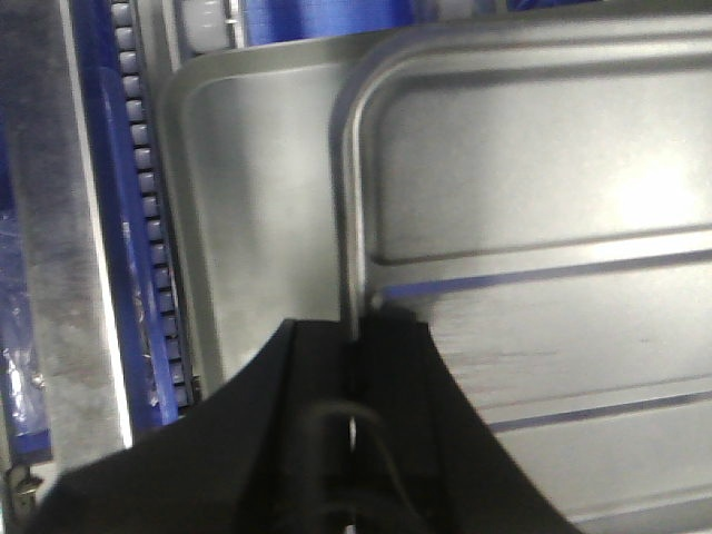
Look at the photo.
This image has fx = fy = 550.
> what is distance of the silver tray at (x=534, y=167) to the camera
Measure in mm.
121
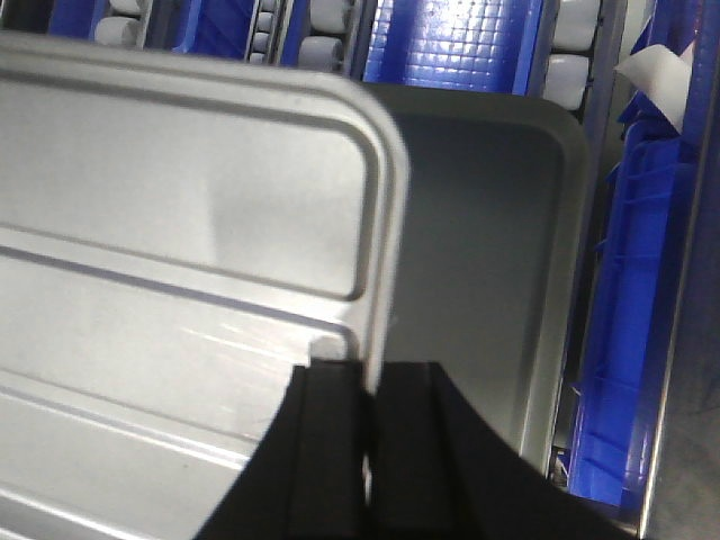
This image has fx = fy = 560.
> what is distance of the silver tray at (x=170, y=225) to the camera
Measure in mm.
139
